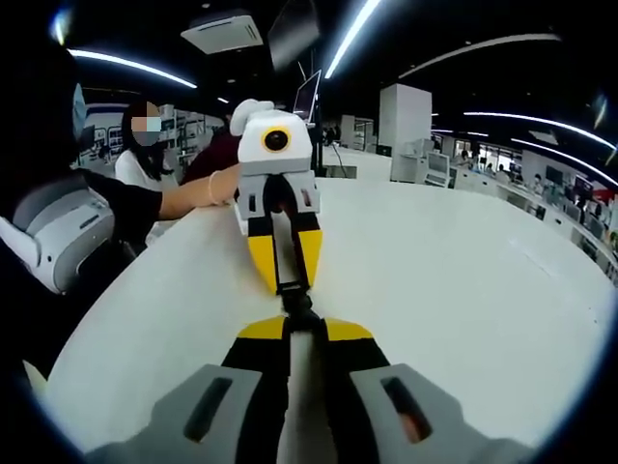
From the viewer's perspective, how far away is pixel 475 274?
0.168 meters

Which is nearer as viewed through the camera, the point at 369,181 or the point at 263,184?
the point at 263,184

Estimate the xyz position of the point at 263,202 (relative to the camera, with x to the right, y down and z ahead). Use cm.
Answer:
(-4.3, -2.8, 19.1)

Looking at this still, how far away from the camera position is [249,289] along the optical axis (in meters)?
0.159

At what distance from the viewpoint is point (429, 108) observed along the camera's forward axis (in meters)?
3.675

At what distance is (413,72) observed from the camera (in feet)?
9.460

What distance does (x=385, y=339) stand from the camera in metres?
0.113

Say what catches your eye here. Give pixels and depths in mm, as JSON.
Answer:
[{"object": "buckle", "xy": [295, 304], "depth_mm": 138}, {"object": "monitor", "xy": [307, 95], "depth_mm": 755}]

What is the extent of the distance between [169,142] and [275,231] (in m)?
5.720

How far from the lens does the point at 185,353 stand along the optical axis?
0.312 ft

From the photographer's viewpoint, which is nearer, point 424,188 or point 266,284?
point 266,284

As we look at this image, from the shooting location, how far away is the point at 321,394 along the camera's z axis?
81 mm

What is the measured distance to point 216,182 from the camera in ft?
1.113

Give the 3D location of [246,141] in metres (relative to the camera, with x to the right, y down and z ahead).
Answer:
(-0.055, -0.081, 0.166)

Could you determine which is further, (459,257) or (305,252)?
(459,257)

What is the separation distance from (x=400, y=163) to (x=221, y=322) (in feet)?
16.106

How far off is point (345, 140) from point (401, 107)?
5.985 feet

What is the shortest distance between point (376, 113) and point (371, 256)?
5908mm
